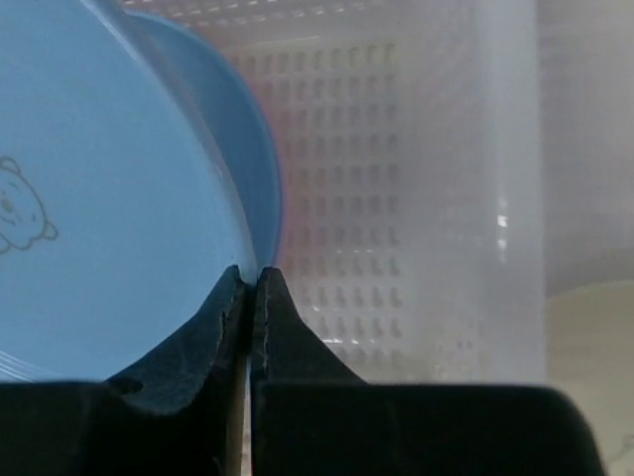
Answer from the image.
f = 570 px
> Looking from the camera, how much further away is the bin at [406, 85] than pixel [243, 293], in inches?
6.7 inches
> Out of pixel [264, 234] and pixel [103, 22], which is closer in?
Pixel [103, 22]
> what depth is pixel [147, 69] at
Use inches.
5.0 inches
